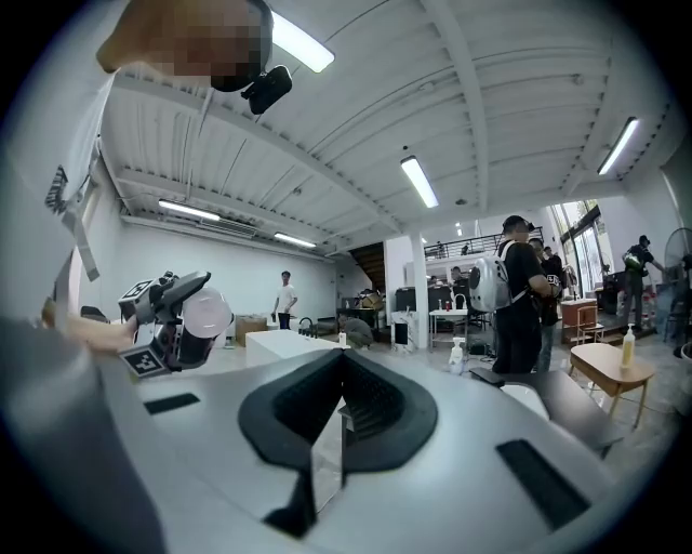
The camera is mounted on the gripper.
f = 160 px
what is distance of the held bottle located at 203,316 to the camera
I'd say 0.19 meters.

Between the spot at 334,195 and the spot at 366,233, which is at greater depth?
I think the spot at 366,233.

Could you tell me how far apart the spot at 334,195 and the held bottle located at 203,316 really are?
My estimate is 2.84 meters.

Hey, which is nearer the camera, the spot at 430,302 or the spot at 325,311?
Pretty sure it's the spot at 430,302.

Please compute the straight-line distance between the spot at 393,252 and the spot at 474,218.
My estimate is 2.15 meters.

Give the 3D distance separating the spot at 430,302 and the spot at 371,237.
Estimated: 2.17 meters.

